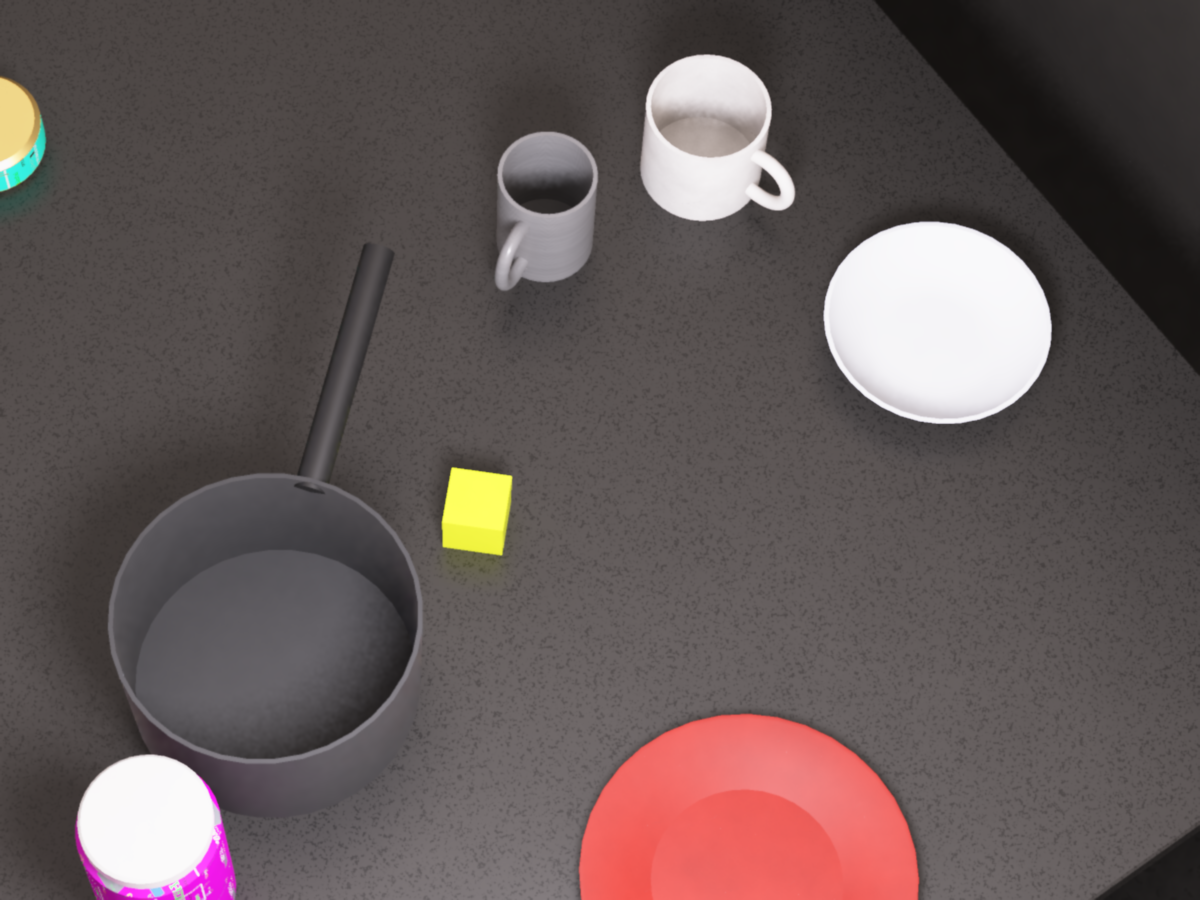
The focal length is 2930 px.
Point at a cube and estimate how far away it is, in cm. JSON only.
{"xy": [477, 511], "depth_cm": 198.6}
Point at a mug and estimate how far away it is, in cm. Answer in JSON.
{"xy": [544, 189], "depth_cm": 212.4}
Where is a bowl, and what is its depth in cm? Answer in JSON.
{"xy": [937, 322], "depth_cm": 210.5}
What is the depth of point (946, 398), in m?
2.076
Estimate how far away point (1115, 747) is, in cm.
197.4
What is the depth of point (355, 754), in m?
1.868
